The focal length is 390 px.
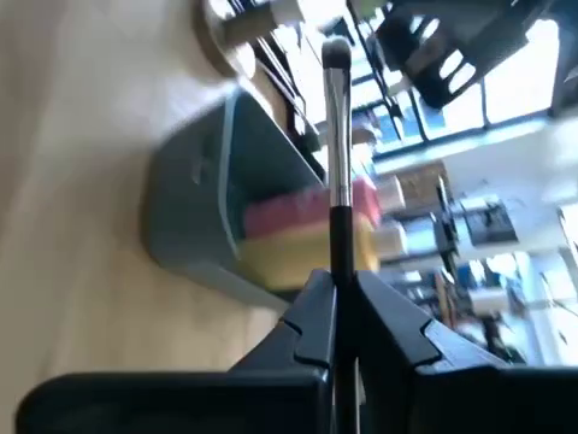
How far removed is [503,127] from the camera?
4.914 m

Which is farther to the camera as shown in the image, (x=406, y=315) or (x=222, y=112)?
(x=222, y=112)

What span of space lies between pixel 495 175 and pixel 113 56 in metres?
5.700

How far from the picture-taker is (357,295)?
0.292ft

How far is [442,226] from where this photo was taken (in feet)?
10.513

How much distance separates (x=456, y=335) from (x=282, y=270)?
0.275 metres

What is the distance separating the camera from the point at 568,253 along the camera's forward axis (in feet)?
14.956

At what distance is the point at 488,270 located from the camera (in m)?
4.358

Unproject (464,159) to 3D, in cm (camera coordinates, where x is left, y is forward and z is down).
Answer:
(-241.3, 521.8, -78.8)

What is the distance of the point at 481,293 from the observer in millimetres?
2803

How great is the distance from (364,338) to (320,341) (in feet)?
0.072

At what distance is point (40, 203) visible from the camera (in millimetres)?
224

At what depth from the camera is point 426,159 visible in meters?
5.395

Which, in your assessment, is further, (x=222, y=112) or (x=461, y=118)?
(x=461, y=118)

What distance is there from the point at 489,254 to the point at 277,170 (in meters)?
3.357

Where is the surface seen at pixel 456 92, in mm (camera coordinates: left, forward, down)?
(-87, 197, -65)

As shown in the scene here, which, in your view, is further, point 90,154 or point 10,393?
point 90,154
